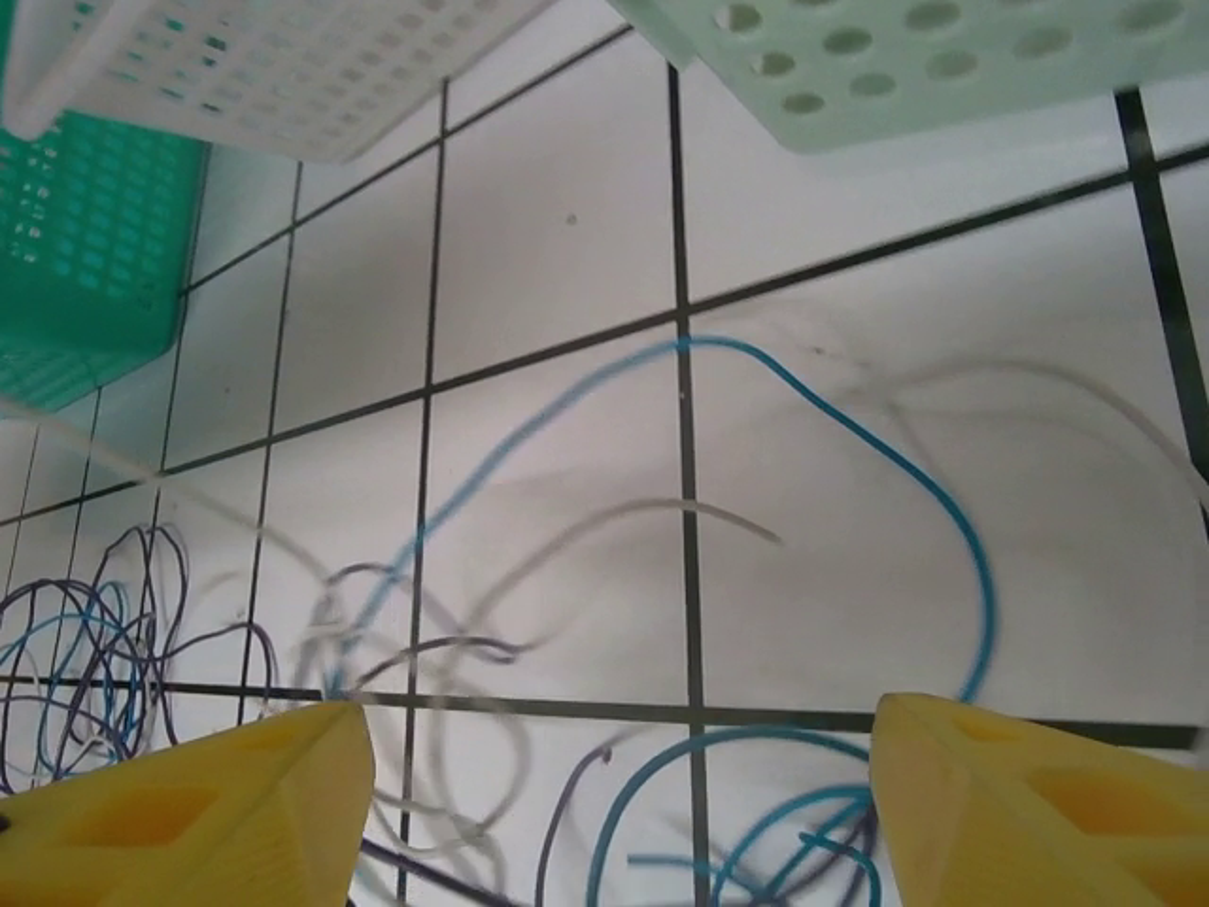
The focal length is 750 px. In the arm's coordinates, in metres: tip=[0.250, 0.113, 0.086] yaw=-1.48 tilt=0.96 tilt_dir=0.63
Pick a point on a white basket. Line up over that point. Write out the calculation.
White basket: at (308, 80)
Going straight down, the gripper lands at: (841, 721)
Offset right in the picture ≈ -0.140 m
Offset up in the picture ≈ 0.208 m
Picture right, in the arm's axes = (cos(yaw), sin(yaw)) = (cos(-1.48), sin(-1.48)) = (0.091, -0.996)
Picture up, in the arm's axes = (-sin(yaw), cos(yaw)) = (0.996, 0.091)
Move = offset right × picture right + offset up × picture up = -0.140 × (0.091, -0.996) + 0.208 × (0.996, 0.091) = (0.194, 0.158) m
New position = tip + move = (0.250, 0.113) + (0.194, 0.158) = (0.444, 0.271) m
Length of the move = √(0.194² + 0.158²) = 0.250 m
Lined up already (within 0.02 m)? 0.250 ≥ 0.02, so no
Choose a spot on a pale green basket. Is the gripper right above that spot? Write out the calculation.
Pale green basket: at (834, 74)
Going straight down, the gripper lands at: (841, 721)
Offset right in the picture ≈ 0.026 m
Offset up in the picture ≈ 0.121 m
Picture right, in the arm's axes = (cos(yaw), sin(yaw)) = (cos(-1.48), sin(-1.48)) = (0.091, -0.996)
Picture up, in the arm's axes = (-sin(yaw), cos(yaw)) = (0.996, 0.091)
Move = offset right × picture right + offset up × picture up = 0.026 × (0.091, -0.996) + 0.121 × (0.996, 0.091) = (0.123, -0.015) m
New position = tip + move = (0.250, 0.113) + (0.123, -0.015) = (0.373, 0.098) m
Length of the move = √(0.123² + (-0.015)²) = 0.124 m
Lined up (within 0.02 m)? 0.124 ≥ 0.02, so no
